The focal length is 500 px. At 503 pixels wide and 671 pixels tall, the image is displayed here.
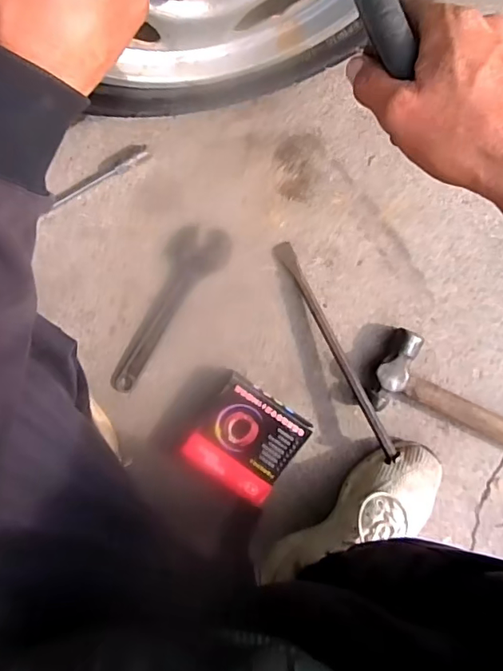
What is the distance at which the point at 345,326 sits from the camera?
2.178ft

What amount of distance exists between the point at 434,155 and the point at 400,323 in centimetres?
42.5

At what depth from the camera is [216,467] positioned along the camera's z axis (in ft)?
2.17

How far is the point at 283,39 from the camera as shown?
0.45m

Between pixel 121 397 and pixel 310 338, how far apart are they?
0.26 meters

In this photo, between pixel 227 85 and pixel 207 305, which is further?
pixel 207 305

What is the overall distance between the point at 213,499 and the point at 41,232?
413mm

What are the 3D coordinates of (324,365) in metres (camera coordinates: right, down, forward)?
(0.096, 0.038, 0.670)

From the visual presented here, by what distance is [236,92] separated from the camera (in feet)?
1.60

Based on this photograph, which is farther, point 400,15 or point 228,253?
point 228,253

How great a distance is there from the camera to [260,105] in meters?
0.62

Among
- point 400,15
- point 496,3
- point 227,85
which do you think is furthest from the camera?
point 496,3

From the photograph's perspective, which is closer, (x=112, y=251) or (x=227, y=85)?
(x=227, y=85)

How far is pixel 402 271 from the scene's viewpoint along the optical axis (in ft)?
2.14

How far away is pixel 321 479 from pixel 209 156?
0.44 metres

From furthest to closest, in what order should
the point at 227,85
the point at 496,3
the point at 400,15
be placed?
the point at 496,3 → the point at 227,85 → the point at 400,15

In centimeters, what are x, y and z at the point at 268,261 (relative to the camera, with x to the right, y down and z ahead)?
(2.2, -9.7, 64.9)

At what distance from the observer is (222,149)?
627 millimetres

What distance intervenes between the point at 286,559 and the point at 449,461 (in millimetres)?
246

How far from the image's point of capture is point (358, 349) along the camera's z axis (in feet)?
2.17

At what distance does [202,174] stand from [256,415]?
316 mm

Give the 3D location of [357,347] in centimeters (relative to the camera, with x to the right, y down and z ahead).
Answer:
(13.7, 1.5, 66.1)

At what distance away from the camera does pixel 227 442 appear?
2.153 feet
